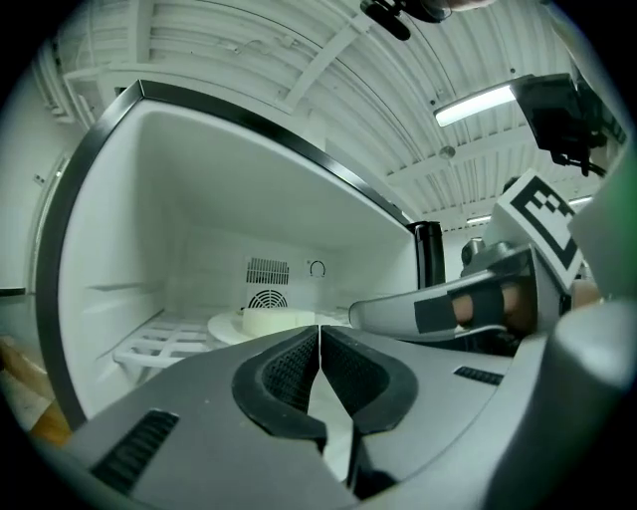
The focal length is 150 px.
Check if the spot at pixel (x=344, y=137) is closer to camera than the spot at pixel (x=320, y=127).
A: No B: Yes
A: No
i need the depth for the spot at pixel (x=446, y=199)
A: 3.47 metres B: 0.56 metres C: 1.02 metres D: 1.88 metres
A: 3.47 metres
Need depth of the spot at pixel (x=448, y=207) from the camera.
A: 3.83 metres B: 7.96 metres C: 1.84 metres
A: 3.83 metres
The spot at pixel (x=415, y=192) is it farther from camera than the spot at pixel (x=371, y=165)?
A: Yes B: No
A: Yes
Quick one: depth of the spot at pixel (x=402, y=188)?
A: 5.08 metres B: 3.30 metres
B: 3.30 metres
